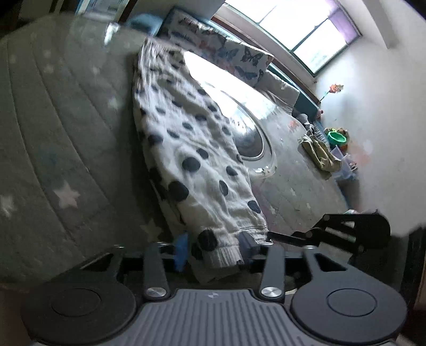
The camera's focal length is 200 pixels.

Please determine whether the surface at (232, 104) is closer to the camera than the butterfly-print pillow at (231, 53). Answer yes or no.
Yes.
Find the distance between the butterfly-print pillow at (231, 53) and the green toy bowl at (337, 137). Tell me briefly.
Roughly 1.63 m in a straight line.
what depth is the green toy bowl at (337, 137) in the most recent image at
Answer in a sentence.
The camera is 2.13 m from the green toy bowl at (337, 137) in the most recent image.
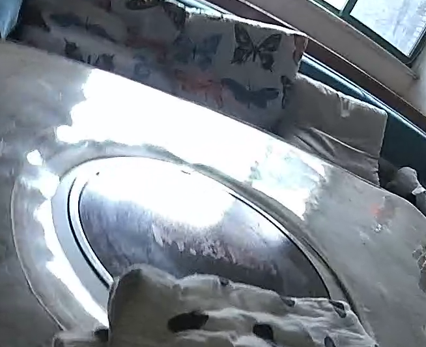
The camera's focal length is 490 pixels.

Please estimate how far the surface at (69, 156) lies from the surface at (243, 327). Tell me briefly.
Estimated: 0.23 m.
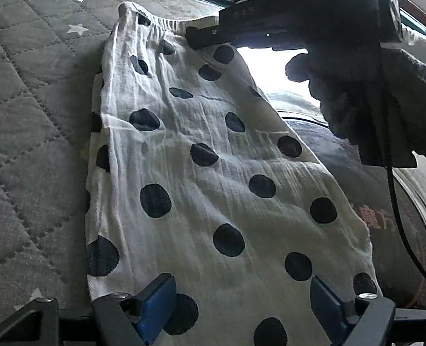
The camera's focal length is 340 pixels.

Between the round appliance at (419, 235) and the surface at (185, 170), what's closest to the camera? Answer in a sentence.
The surface at (185, 170) is nearer.
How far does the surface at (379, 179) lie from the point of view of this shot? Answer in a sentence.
The camera is 0.34 m from the surface at (379, 179).
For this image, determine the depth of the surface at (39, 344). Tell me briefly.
Somewhere near 0.07 m.
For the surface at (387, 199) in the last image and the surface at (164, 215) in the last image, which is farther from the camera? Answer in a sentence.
The surface at (387, 199) in the last image is deeper.
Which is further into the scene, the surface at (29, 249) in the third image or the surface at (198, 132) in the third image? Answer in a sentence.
The surface at (198, 132) in the third image is further.
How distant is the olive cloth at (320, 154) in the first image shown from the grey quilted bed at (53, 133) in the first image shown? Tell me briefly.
Somewhere around 0.82 m.
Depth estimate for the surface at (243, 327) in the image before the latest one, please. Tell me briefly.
Approximately 0.21 m.
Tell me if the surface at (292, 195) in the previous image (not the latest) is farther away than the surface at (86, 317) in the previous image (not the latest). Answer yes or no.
Yes.
